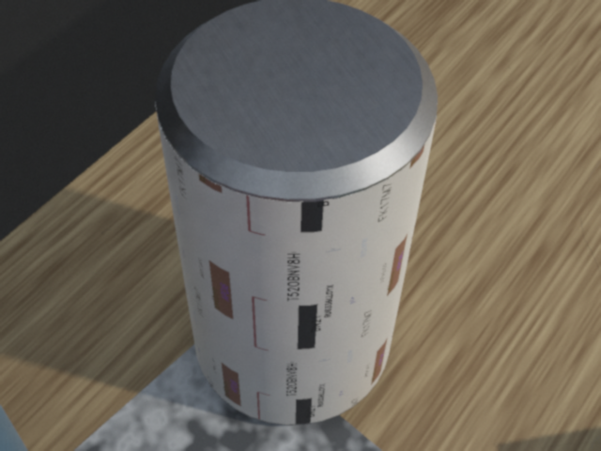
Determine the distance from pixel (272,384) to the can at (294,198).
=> roughly 8.7 cm
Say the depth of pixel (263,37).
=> It's 20.6 cm away.
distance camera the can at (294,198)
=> The can at (294,198) sits about 18.1 cm away.
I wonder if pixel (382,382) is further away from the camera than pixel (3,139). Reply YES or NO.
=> NO
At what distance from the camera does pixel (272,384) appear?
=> Maybe 25.0 cm.
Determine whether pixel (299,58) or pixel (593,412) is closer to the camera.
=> Pixel (299,58) is nearer.
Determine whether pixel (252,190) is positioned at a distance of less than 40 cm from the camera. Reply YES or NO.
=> YES
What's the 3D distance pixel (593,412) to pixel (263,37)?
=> It's about 16.7 cm.
